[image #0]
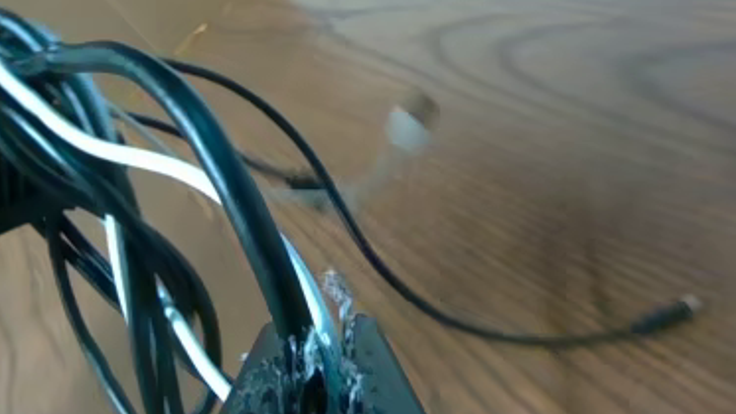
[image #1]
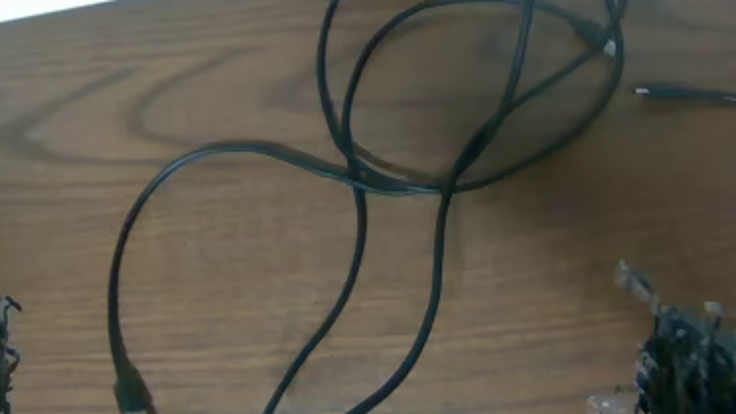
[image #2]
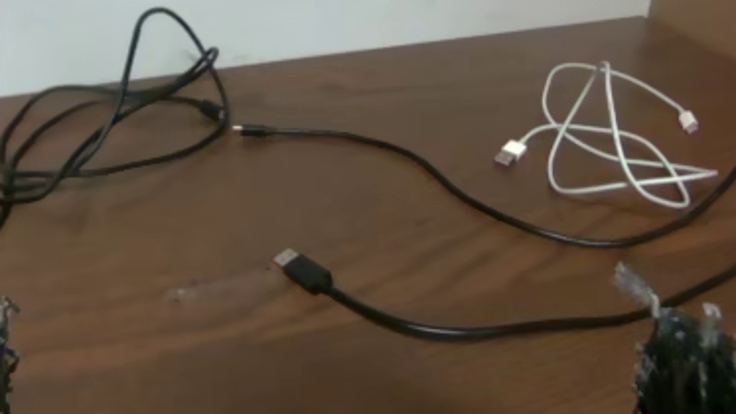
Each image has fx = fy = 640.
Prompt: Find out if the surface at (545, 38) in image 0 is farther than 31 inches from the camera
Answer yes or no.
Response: No

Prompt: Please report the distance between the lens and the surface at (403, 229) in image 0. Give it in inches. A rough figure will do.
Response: 17

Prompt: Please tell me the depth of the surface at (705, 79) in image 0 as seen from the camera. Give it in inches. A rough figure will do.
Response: 15

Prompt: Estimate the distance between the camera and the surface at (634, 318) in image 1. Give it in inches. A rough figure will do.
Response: 14

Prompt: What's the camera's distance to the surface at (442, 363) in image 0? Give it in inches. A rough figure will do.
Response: 14

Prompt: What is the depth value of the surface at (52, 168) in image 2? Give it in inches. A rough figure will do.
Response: 18

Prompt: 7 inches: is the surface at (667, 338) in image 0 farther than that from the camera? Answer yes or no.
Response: Yes

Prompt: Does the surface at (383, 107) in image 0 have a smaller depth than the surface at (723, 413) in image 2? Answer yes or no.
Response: No

